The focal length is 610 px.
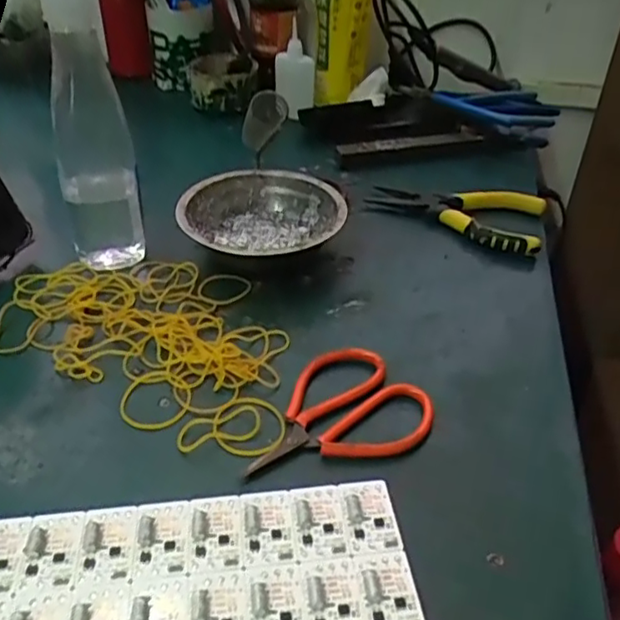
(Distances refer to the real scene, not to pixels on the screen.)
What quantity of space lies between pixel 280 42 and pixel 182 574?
1.949ft

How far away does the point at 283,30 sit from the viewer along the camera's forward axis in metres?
0.69

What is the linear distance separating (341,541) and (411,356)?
0.466ft

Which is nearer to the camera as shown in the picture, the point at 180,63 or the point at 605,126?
the point at 605,126

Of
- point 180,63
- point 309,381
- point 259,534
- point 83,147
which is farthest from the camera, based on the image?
point 180,63

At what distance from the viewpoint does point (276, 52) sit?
0.69m

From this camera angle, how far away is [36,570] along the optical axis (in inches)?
10.96

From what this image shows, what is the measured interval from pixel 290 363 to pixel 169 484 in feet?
0.38

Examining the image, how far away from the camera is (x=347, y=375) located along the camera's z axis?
0.39m

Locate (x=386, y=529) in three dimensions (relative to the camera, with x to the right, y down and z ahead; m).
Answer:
(0.038, 0.108, 0.302)

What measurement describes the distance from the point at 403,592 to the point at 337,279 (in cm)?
24.0

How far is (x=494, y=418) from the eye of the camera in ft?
1.18

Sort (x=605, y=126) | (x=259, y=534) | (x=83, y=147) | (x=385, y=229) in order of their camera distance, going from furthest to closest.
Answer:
(x=605, y=126)
(x=385, y=229)
(x=83, y=147)
(x=259, y=534)

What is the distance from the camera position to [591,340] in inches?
31.56

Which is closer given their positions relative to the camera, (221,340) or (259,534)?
(259,534)

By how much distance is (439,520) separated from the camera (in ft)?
1.01

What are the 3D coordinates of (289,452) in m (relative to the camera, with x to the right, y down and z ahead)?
(-0.011, 0.078, 0.334)

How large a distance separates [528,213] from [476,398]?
0.22 meters

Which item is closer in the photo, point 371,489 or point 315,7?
point 371,489

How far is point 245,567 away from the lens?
284 millimetres

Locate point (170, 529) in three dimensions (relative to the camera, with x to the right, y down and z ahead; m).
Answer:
(-0.068, 0.107, 0.296)

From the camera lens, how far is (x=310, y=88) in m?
0.65

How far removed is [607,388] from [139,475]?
2.361 feet
